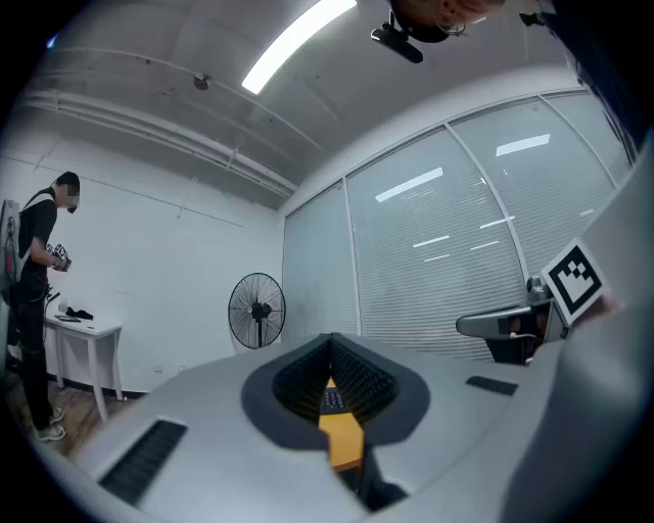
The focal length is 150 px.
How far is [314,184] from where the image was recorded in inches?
73.36

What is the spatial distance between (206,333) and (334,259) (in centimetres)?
151.8

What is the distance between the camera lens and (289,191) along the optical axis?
218.7 centimetres

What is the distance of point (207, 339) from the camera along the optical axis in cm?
124.8

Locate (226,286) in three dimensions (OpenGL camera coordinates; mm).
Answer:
(-1156, -289, -1558)

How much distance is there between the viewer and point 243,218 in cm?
194.8

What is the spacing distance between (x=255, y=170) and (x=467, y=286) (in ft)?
7.777

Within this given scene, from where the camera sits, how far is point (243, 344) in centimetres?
125.0

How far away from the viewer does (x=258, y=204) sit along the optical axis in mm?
2181

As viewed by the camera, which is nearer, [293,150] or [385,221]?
[385,221]

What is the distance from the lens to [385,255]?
1.081 m

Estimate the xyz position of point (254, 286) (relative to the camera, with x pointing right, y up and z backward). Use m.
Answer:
(-0.753, -0.262, -1.493)

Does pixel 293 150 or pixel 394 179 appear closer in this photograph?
pixel 394 179

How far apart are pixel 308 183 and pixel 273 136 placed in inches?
41.78

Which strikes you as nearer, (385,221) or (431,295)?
(431,295)

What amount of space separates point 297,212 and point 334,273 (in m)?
1.093

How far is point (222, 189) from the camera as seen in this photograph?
1.785 metres

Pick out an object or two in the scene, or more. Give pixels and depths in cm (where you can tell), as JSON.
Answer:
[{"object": "person", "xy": [36, 307]}, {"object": "standing fan", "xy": [257, 310], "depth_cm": 140.9}, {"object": "white table", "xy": [87, 332]}]
